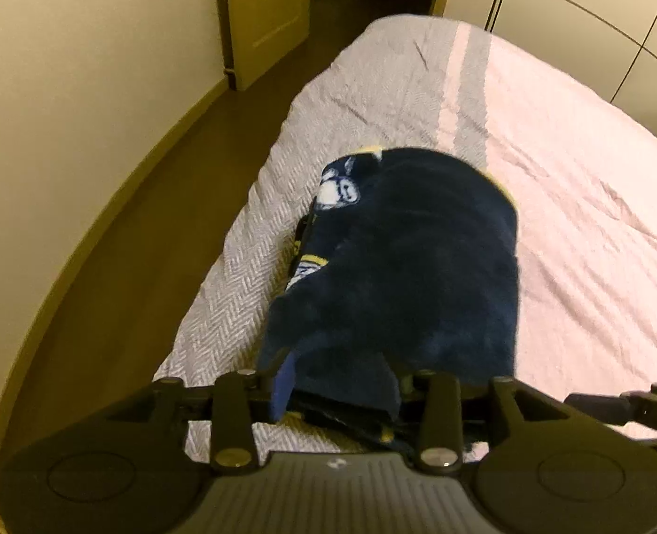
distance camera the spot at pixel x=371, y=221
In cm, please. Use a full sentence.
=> The spot at pixel x=371, y=221 lies at roughly 30.9cm from the camera.
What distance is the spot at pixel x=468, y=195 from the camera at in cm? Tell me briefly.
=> The depth of the spot at pixel x=468, y=195 is 34.3cm.
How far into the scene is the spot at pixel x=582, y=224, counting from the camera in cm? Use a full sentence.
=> Relative to the camera, the spot at pixel x=582, y=224 sits at a depth of 51.3cm.
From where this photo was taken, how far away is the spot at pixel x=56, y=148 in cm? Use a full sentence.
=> The spot at pixel x=56, y=148 appears at a camera distance of 69.4cm.
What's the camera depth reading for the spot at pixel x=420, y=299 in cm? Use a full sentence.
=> The spot at pixel x=420, y=299 lies at roughly 27.4cm from the camera.
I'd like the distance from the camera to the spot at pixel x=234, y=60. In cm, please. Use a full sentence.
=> The camera's distance to the spot at pixel x=234, y=60 comes out to 120.9cm.
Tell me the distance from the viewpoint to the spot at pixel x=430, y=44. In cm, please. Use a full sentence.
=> From where the picture was taken, the spot at pixel x=430, y=44 is about 69.3cm away.
